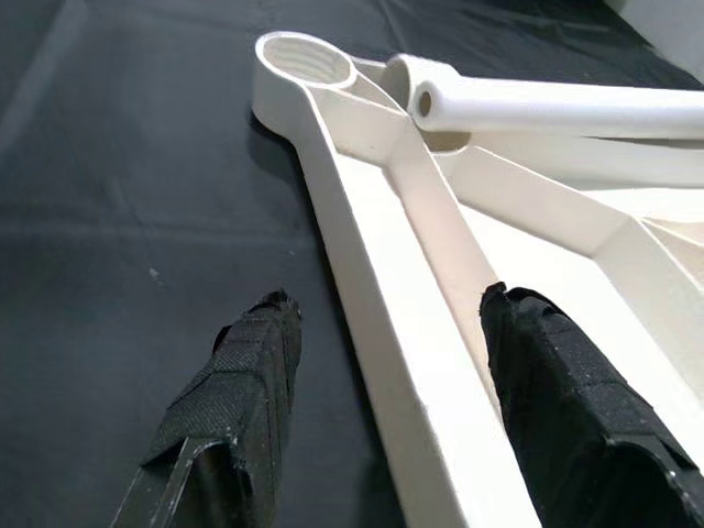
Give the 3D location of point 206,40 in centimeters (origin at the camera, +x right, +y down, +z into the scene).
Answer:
(-9.3, -13.7, 27.7)

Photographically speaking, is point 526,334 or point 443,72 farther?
point 443,72

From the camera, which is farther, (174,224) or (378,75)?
(378,75)

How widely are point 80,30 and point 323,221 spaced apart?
0.182 meters

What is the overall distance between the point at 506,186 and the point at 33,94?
240mm

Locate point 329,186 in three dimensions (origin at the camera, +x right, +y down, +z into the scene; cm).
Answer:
(-1.1, -3.2, 19.4)

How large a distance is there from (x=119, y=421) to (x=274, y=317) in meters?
0.080

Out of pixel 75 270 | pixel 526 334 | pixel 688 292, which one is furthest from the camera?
pixel 688 292

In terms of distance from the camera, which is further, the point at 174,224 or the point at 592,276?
the point at 592,276

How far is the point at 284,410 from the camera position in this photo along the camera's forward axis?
0.278 ft

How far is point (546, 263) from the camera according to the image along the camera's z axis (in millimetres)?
250

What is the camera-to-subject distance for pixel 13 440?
124 millimetres

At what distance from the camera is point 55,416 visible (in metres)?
0.130

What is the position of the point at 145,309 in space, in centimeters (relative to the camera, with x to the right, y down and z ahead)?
(-7.5, 1.7, 15.9)

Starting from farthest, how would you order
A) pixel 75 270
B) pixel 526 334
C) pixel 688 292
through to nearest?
pixel 688 292
pixel 75 270
pixel 526 334

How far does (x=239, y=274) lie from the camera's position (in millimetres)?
180

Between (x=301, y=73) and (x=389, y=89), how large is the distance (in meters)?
0.054

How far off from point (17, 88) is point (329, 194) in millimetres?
152

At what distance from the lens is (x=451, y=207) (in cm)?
21.2

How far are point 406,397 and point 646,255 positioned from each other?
0.182 m

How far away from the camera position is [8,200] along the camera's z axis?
16.8 cm

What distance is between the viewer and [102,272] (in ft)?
0.534

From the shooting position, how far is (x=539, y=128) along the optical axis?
0.859ft
